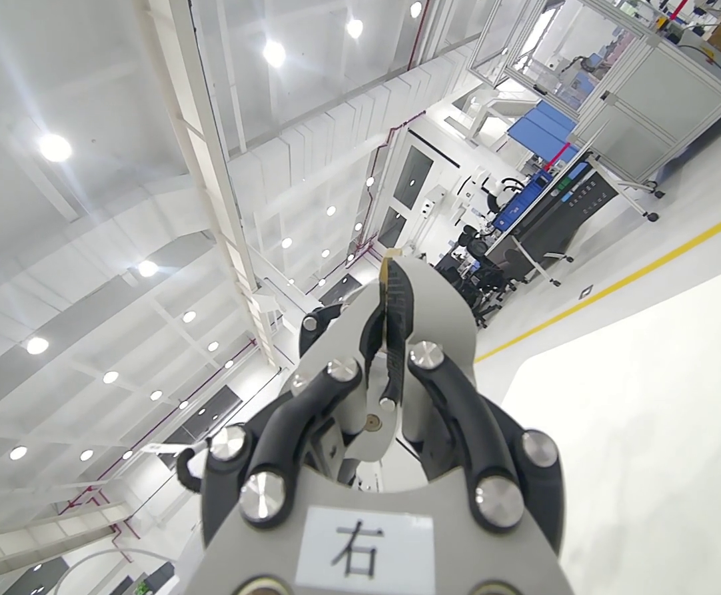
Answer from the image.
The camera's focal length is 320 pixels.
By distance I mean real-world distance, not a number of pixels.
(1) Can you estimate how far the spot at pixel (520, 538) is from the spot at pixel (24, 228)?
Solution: ~393cm
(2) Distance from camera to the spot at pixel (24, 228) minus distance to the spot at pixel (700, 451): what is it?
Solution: The spot at pixel (24, 228) sits 231cm further back.
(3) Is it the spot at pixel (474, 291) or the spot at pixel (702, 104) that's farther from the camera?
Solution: The spot at pixel (474, 291) is more distant.
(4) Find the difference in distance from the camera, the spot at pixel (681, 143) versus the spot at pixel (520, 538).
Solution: Something like 199cm.
